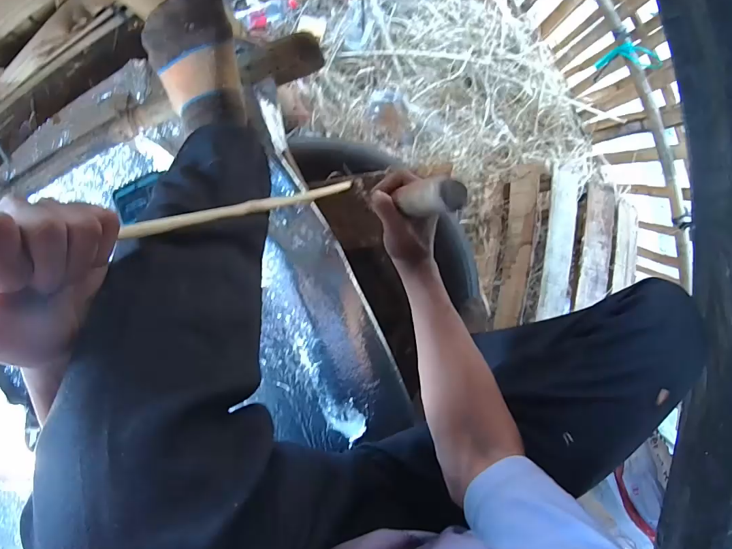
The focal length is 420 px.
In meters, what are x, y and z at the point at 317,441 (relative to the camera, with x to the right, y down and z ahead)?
(-0.060, 0.226, 0.533)

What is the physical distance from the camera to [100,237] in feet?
0.524

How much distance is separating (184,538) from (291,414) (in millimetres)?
424

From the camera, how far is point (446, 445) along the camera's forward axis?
37.3cm

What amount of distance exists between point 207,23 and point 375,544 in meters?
0.504

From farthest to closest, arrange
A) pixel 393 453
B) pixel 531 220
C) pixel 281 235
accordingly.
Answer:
pixel 531 220 → pixel 281 235 → pixel 393 453

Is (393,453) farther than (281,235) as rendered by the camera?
No

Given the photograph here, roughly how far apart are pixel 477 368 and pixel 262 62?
16.88 inches

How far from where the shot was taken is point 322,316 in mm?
506

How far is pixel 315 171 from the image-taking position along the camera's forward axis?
0.688m

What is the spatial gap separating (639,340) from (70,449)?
407 millimetres

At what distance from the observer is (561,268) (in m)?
0.804

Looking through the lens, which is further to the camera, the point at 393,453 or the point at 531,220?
the point at 531,220

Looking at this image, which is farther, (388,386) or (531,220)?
(531,220)

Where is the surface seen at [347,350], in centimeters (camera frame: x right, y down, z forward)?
(-2.2, 9.4, 51.6)

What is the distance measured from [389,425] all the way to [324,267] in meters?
0.230

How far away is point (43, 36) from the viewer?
30.1 centimetres

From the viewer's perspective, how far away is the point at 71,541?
9.4 centimetres

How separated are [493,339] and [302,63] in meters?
0.440

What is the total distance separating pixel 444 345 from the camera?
412 mm

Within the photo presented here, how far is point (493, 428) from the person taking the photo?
1.190ft

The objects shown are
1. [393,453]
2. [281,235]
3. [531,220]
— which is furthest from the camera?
[531,220]

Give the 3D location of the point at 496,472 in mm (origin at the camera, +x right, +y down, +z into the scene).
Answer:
(118, 163, 316)
